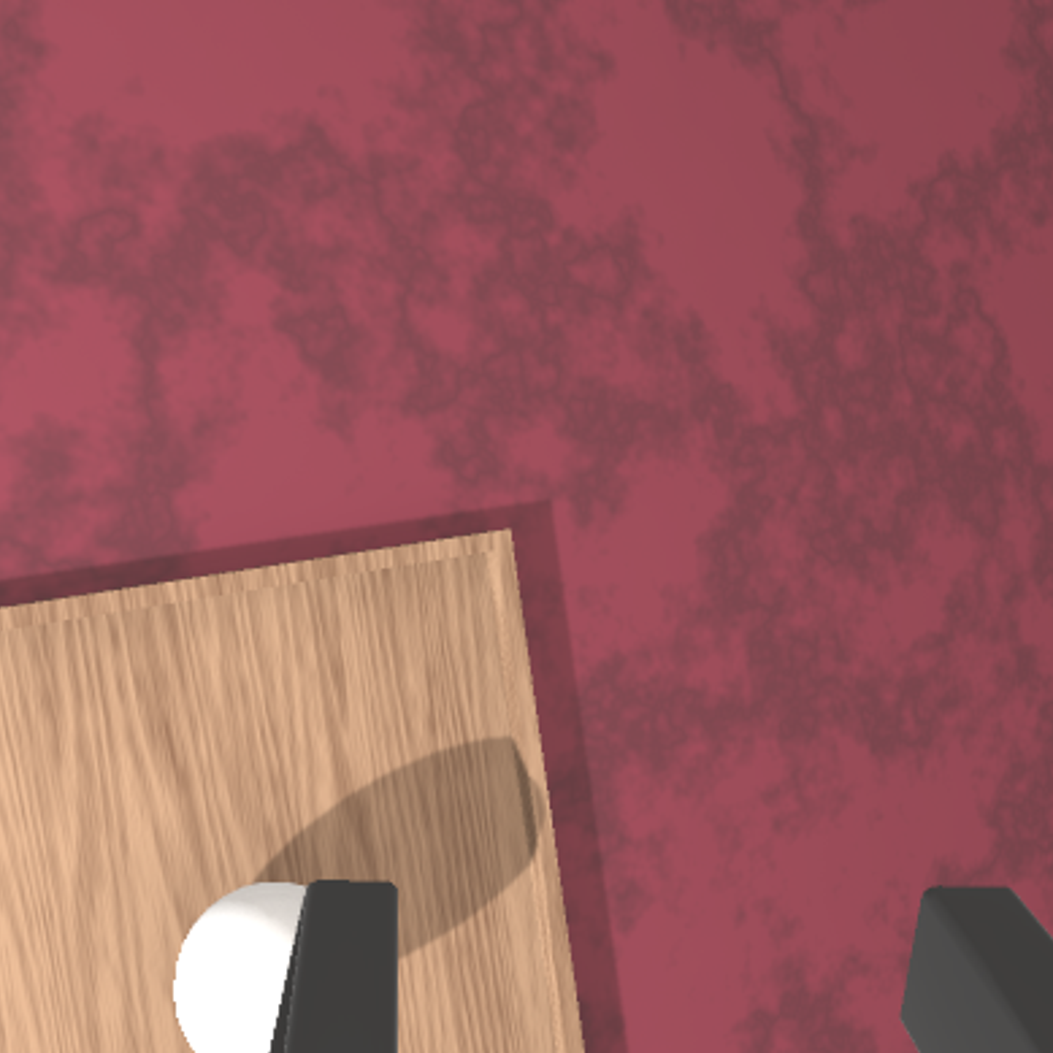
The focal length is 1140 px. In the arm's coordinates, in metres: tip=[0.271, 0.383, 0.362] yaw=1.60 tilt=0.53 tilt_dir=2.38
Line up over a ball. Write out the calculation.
Ball: at (236, 978)
Spot straight below the gripper: (129, 682)
Gap right in the picture ≈ 0.022 m
Gap up in the picture ≈ -0.077 m
Picture right, in the arm's axes = (cos(yaw), sin(yaw)) = (cos(1.60), sin(1.60)) = (-0.029, 1.000)
Picture up, in the arm's axes = (-sin(yaw), cos(yaw)) = (-1.000, -0.029)
Move = gap right × picture right + gap up × picture up = 0.022 × (-0.029, 1.000) + (-0.077) × (-1.000, -0.029) = (0.076, 0.024) m
New position = tip + move = (0.271, 0.383) + (0.076, 0.024) = (0.347, 0.407) m
Distance to move = √(0.076² + 0.024²) = 0.080 m
Lined up before the move (within 0.02 m)? 0.080 ≥ 0.02, so no
